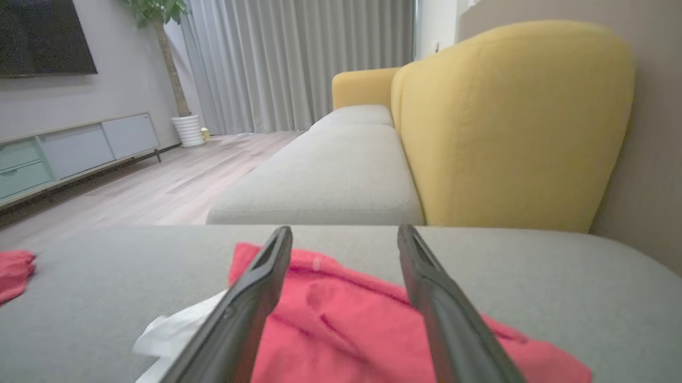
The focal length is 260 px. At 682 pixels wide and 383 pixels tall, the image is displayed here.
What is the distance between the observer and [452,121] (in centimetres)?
47.5

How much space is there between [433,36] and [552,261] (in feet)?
7.587

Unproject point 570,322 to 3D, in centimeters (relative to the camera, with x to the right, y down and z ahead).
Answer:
(22.3, 10.7, 24.7)

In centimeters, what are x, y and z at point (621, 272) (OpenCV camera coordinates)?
(34.8, 7.4, 31.0)

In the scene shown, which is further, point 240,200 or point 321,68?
point 321,68

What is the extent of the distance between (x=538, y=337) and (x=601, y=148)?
15.64 inches

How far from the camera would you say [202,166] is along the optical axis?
7.840 ft

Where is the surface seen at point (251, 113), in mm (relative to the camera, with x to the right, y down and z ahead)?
(-1291, -1434, 3759)

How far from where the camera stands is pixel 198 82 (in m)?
3.638

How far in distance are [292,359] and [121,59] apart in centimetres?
363.4

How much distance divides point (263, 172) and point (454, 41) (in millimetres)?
1432

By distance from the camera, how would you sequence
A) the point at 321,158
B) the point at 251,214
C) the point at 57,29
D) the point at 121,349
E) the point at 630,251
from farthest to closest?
the point at 57,29, the point at 321,158, the point at 251,214, the point at 630,251, the point at 121,349

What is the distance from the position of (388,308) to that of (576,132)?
1.513 ft

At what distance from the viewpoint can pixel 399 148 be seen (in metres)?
1.067

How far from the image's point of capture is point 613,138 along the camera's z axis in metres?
0.422

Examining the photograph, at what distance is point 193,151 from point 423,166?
3.070 meters

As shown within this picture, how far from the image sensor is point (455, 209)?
0.531 m

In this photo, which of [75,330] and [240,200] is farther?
[240,200]

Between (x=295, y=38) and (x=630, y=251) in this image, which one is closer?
(x=630, y=251)

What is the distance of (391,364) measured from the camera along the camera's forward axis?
6.94 inches

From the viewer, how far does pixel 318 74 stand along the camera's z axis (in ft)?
11.271

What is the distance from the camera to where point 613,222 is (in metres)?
0.471

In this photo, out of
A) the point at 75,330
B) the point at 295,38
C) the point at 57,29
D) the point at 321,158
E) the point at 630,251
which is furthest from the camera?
the point at 295,38
